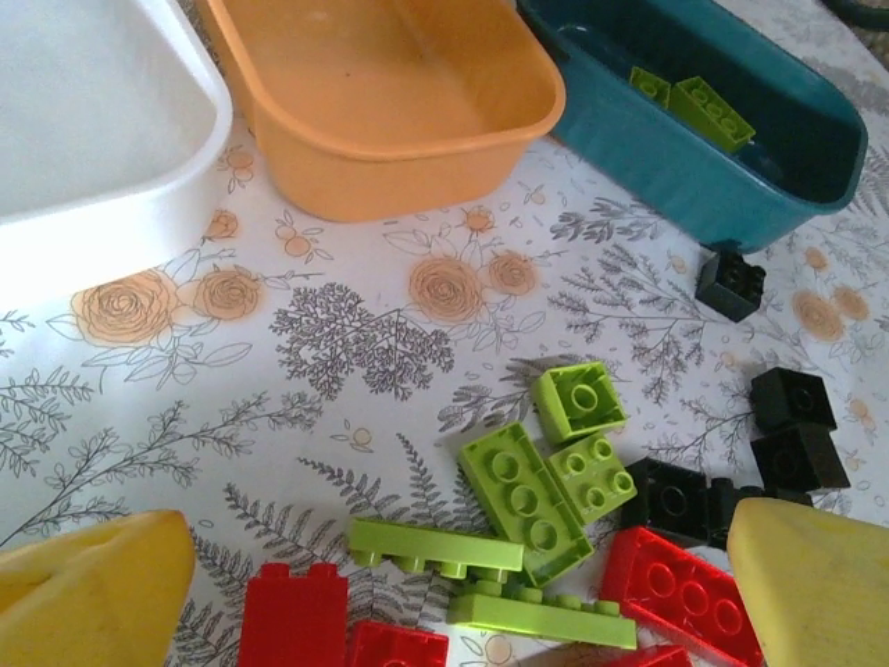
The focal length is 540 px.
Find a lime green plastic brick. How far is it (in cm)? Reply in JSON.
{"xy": [514, 485], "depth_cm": 23.5}
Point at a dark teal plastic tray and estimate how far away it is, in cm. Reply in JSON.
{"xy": [742, 200], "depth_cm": 31.1}
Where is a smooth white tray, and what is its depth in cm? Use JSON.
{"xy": [115, 103], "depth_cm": 27.4}
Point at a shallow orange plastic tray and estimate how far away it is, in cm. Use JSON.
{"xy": [386, 107], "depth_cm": 33.0}
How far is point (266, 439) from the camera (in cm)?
22.1
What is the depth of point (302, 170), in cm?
24.4
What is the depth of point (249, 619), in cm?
16.5
